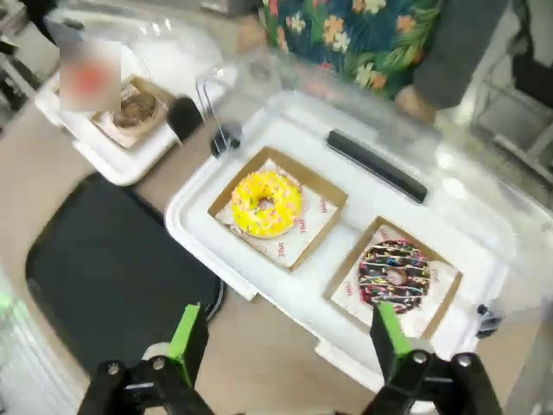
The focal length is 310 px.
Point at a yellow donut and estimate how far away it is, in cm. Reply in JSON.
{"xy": [260, 222], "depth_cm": 39.7}
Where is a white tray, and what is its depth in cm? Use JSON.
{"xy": [296, 291], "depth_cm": 39.0}
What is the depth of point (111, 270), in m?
0.428
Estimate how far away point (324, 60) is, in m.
0.463
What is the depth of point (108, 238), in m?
0.447
